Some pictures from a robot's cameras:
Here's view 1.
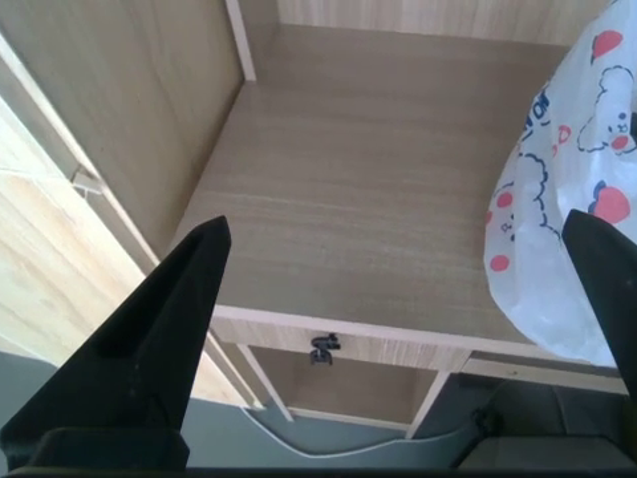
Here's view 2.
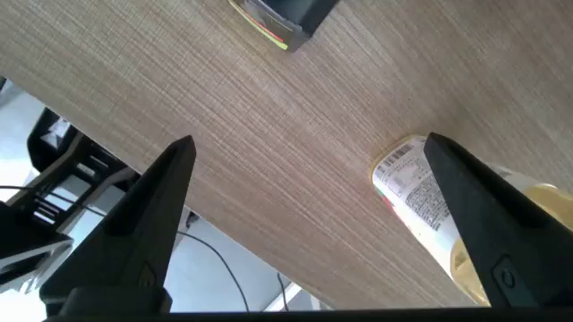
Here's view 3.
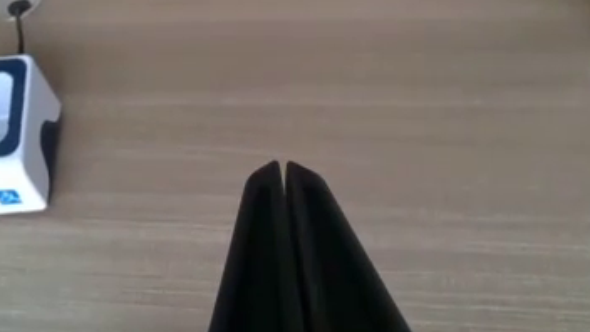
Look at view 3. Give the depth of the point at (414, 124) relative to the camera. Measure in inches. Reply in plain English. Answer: About 18.8 in.
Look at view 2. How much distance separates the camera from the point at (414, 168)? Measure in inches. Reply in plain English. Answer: Somewhere near 8.0 in.
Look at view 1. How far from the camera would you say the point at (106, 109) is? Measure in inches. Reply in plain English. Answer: 15.3 in.
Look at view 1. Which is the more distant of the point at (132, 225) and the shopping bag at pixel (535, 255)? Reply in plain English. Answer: The point at (132, 225) sits farther back.
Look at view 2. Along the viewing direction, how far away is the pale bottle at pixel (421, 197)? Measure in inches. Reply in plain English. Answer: 7.1 in from the camera.
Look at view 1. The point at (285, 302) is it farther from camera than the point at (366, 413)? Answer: No
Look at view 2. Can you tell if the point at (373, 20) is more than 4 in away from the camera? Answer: Yes
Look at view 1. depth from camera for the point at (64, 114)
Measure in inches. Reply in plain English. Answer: It's 13.6 in away.
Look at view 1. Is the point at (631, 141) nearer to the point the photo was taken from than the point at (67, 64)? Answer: Yes
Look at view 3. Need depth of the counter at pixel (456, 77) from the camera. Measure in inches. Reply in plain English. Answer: Looks like 20.1 in.
